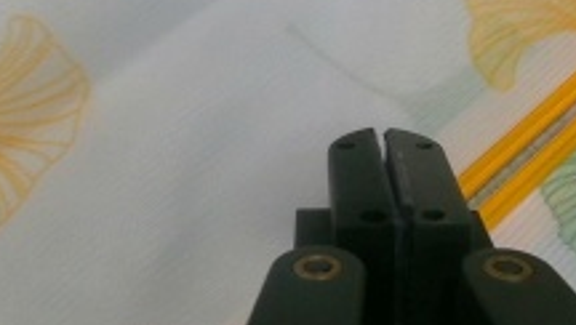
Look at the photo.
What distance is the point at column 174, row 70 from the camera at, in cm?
About 12.2 cm

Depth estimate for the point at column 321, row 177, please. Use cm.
About 11.5 cm

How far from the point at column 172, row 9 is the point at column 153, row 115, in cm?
About 2.5 cm

